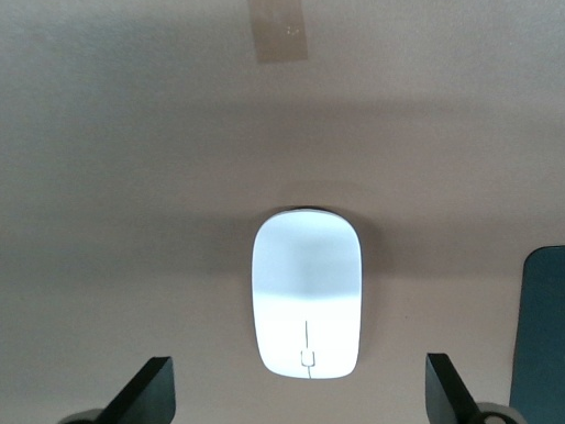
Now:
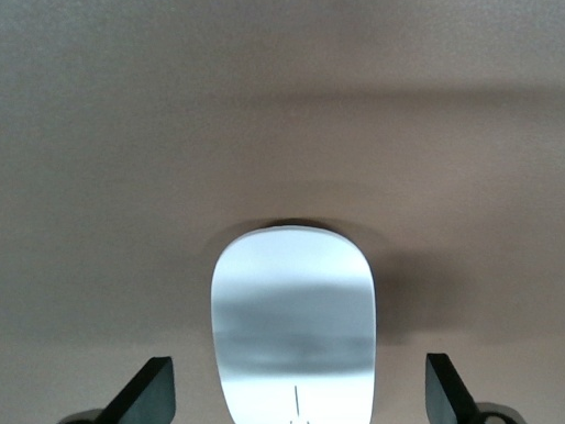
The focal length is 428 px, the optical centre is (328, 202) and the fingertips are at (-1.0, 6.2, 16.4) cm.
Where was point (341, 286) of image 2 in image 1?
[339, 252]
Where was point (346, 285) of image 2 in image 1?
[342, 251]
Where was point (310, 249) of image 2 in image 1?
[319, 225]
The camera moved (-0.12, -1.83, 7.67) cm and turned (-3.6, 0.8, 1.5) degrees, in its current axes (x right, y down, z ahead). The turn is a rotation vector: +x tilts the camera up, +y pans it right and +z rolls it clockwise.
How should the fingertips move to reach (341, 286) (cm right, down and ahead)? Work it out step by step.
Same point in image 1: (339, 252)
Lens distortion: small
With the camera's turn undone = (339, 252) rotated by (3.6, -0.8, -1.5) degrees = (334, 225)
Shift in y = 225 - 286 = -61 px
Pixels from centre = 225 - 202 = 23 px
Depth = (focal length * move down - pixels from centre * move ahead) / shift = (428 * (-1.83) - 23 * 7.67) / (-61) = (-783.24 - 176.41) / (-61) = -959.65 / (-61) = 15.7 cm
Right of the camera = (x - centre x) * depth / focal length = (341 - 328) * 15.7 / 428 = 0.5 cm
Down from the camera = (y - centre y) * depth / focal length = (286 - 202) * 15.7 / 428 = 3.1 cm
From the fingertips = (right, down, depth) - fingertips = (0.5, 3.1, 15.7) - (-1.0, 6.2, 16.4) = (1.5, -3.1, -0.7) cm
Would the fingertips close on that exact spot? no
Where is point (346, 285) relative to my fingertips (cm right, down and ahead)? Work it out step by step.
Same point in image 1: (342, 251)
Lens distortion: small
With the camera's turn undone = (342, 251) rotated by (3.6, -0.8, -1.5) degrees = (337, 224)
Shift in y = 224 - 285 = -61 px
Pixels from centre = 224 - 202 = 22 px
Depth = (focal length * move down - pixels from centre * move ahead) / shift = (428 * (-1.83) - 22 * 7.67) / (-61) = (-783.24 - 168.74) / (-61) = -951.98 / (-61) = 15.6 cm
Right of the camera = (x - centre x) * depth / focal length = (346 - 328) * 15.6 / 428 = 0.7 cm
Down from the camera = (y - centre y) * depth / focal length = (285 - 202) * 15.6 / 428 = 3.0 cm
From the fingertips = (right, down, depth) - fingertips = (0.7, 3.0, 15.6) - (-1.0, 6.2, 16.4) = (1.7, -3.2, -0.8) cm
Would the fingertips close on that exact spot? no
